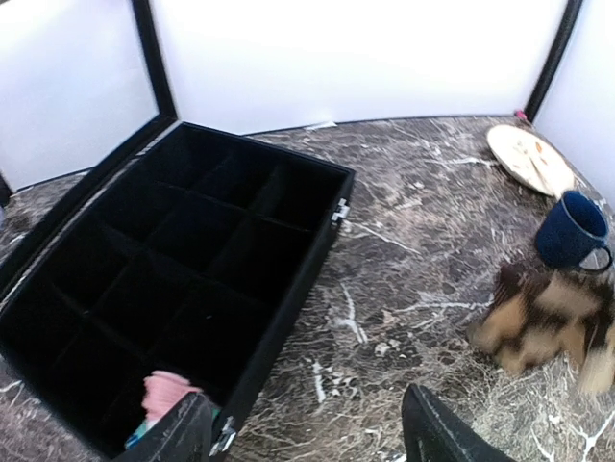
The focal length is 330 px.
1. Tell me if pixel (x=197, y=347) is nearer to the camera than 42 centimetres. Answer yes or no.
Yes.
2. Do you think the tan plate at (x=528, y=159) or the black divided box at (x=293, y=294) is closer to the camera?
Of the tan plate at (x=528, y=159) and the black divided box at (x=293, y=294), the camera is closer to the black divided box.
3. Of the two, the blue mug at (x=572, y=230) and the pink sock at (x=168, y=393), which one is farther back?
Between the blue mug at (x=572, y=230) and the pink sock at (x=168, y=393), the greater distance from the camera belongs to the blue mug.
